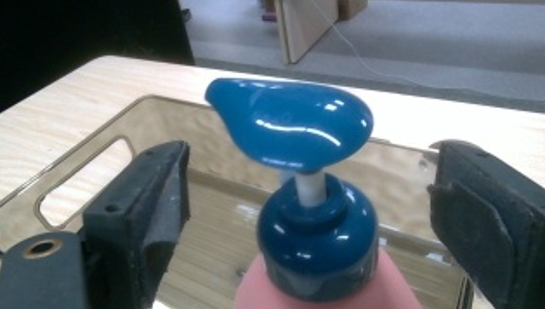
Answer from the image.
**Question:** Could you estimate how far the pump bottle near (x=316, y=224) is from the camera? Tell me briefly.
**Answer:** Its depth is about 0.104 m.

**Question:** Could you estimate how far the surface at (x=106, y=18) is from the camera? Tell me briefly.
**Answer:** Its depth is about 1.317 m.

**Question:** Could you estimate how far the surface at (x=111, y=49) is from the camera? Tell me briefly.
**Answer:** Its depth is about 1.360 m.

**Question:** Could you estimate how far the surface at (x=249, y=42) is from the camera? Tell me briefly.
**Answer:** Its depth is about 2.008 m.

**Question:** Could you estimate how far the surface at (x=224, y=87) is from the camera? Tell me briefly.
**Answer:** Its depth is about 0.099 m.

